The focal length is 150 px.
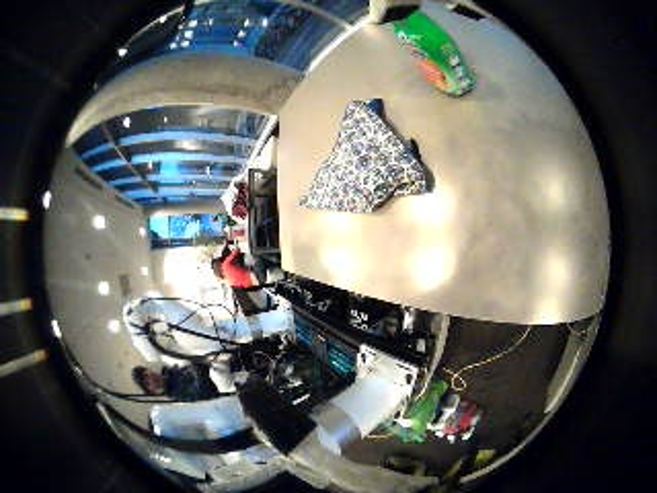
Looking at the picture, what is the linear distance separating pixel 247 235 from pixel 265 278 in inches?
31.24

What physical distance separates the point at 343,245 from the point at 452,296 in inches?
10.84

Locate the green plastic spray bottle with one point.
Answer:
(436, 52)

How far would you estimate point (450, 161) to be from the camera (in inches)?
7.59

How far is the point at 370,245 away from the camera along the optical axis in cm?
34.3

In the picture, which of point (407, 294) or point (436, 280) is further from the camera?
point (407, 294)

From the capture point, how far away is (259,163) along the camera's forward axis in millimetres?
2196

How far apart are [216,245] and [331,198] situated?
675.1 centimetres

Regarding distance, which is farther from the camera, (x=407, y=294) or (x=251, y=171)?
(x=251, y=171)

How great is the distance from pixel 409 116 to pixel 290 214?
54.3 centimetres

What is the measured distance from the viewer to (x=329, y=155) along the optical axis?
42.8 centimetres

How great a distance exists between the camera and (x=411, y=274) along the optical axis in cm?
26.9

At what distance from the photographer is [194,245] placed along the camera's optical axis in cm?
494.2

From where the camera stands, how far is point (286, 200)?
67.7cm

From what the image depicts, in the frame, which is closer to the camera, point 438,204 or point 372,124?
point 438,204

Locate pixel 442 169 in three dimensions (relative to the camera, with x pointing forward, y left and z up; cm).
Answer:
(20.7, -19.4, 12.4)

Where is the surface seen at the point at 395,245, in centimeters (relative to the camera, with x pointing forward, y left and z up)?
(29.4, -13.7, -0.4)

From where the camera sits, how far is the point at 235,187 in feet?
5.12
